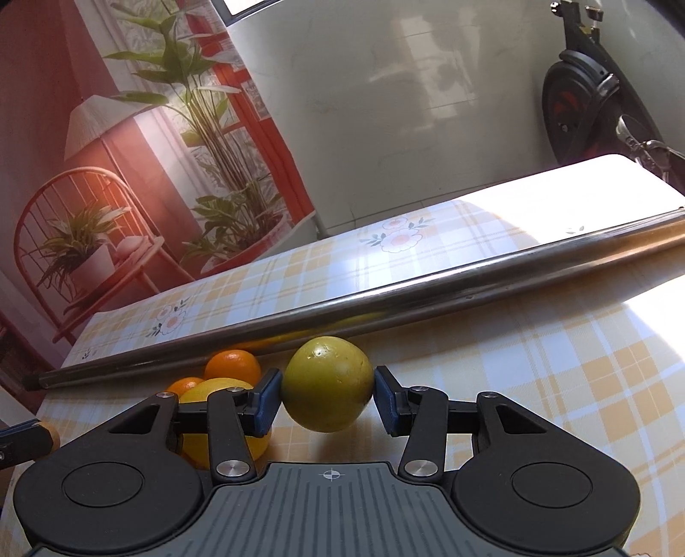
I want to know how far the orange near column 236, row 364 is from the long metal pole near column 491, row 279. In inches, please. Roughly is fine. Return JSON.
Answer:
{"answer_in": 7}
